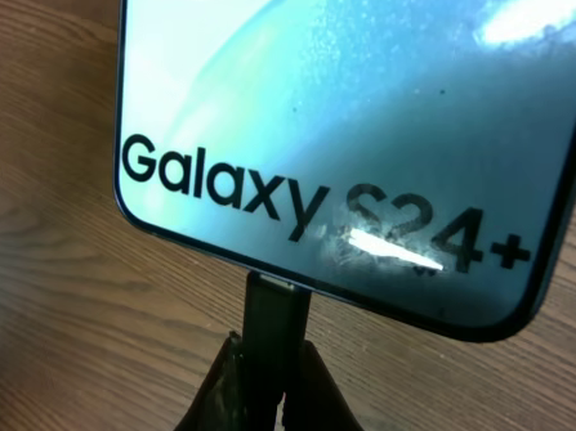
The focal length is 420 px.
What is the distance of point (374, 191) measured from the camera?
0.206 feet

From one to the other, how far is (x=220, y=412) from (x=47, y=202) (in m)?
0.322

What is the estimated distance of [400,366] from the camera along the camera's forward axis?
0.239 metres

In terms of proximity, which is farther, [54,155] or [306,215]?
[54,155]

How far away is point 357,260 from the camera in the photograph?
65 mm

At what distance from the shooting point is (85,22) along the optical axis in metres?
0.335

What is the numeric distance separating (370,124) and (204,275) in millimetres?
235

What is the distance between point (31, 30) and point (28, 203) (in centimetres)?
15.3

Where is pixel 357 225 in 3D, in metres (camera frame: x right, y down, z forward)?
(0.011, 0.002, 0.064)

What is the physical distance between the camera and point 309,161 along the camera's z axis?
0.213ft

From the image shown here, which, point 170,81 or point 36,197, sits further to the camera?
point 36,197

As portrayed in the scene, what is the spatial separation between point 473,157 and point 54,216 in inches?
13.24

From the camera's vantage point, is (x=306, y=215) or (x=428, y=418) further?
(x=428, y=418)

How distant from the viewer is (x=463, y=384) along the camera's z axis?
229 mm

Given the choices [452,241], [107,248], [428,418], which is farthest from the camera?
[107,248]

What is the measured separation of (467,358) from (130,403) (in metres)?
0.219

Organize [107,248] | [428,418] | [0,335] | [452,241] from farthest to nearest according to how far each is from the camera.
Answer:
[0,335] > [107,248] > [428,418] > [452,241]

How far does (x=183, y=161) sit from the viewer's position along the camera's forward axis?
71 mm

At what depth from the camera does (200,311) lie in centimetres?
27.8

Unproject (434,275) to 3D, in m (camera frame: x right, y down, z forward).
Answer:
(0.022, 0.009, 0.062)

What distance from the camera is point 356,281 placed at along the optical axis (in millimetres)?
66

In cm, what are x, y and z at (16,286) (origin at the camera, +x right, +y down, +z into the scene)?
(-21.5, 5.6, 32.7)

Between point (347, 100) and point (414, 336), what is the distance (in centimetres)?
20.6
